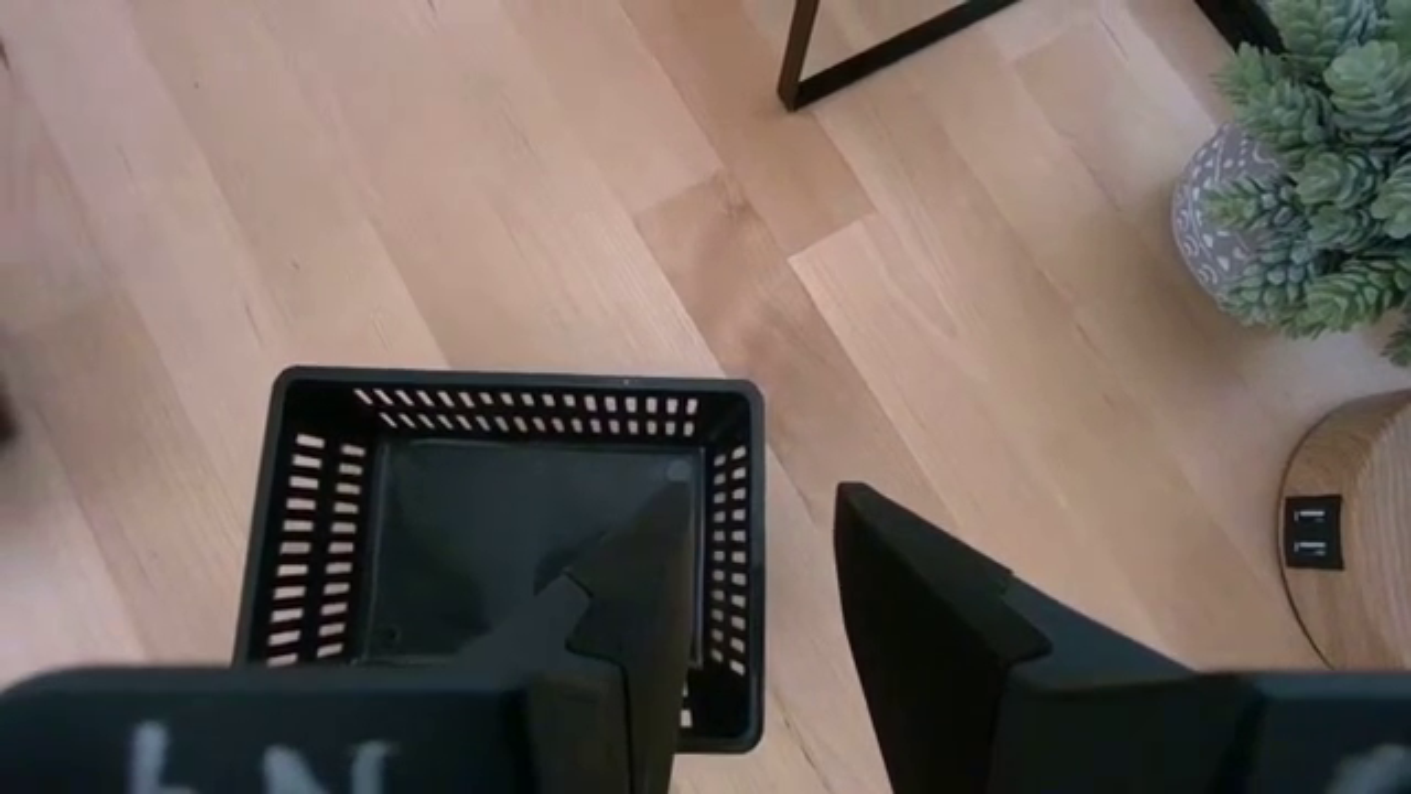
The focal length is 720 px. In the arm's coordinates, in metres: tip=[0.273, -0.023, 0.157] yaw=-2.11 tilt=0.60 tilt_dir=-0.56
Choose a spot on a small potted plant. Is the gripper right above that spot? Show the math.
Small potted plant: at (1290, 210)
Going straight down, the gripper lands at: (730, 550)
Gap right in the image: about 0.185 m
Gap up in the image: about 0.108 m
Image right, in the arm's axes = (cos(yaw), sin(yaw)) = (cos(-2.11), sin(-2.11)) = (-0.513, -0.858)
Image up, in the arm's axes = (-sin(yaw), cos(yaw)) = (0.858, -0.513)
Move = gap right * image right + gap up * image up = 0.185 * (-0.513, -0.858) + 0.108 * (0.858, -0.513) = (-0.002, -0.214) m
Target = tip + move = (0.273, -0.023) + (-0.002, -0.214) = (0.271, -0.237) m
Length of the move = sqrt((-0.002)^2 + (-0.214)^2) = 0.214 m
Lined up (within 0.02 m)? 0.214 >= 0.02, so no
